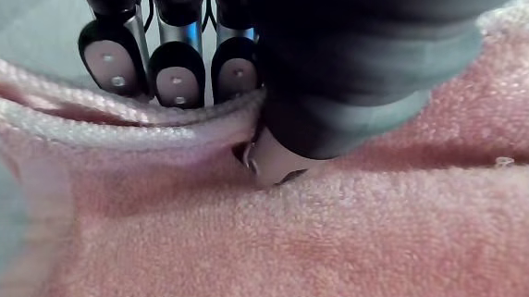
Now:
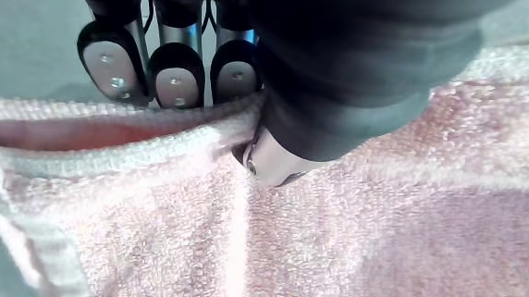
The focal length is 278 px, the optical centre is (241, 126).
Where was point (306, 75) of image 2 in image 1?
on the gripper
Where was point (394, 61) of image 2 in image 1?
on the gripper
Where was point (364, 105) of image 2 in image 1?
on the gripper
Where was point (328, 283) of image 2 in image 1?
out of view
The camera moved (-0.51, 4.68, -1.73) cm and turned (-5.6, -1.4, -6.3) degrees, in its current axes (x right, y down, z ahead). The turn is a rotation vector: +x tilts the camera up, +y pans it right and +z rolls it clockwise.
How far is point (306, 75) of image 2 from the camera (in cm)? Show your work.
Match in image 1: it moves with the camera, so can't triangulate
Estimated depth ≈ 6.2 cm
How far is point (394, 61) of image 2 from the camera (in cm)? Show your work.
Match in image 1: it moves with the camera, so can't triangulate
Estimated depth ≈ 5.2 cm
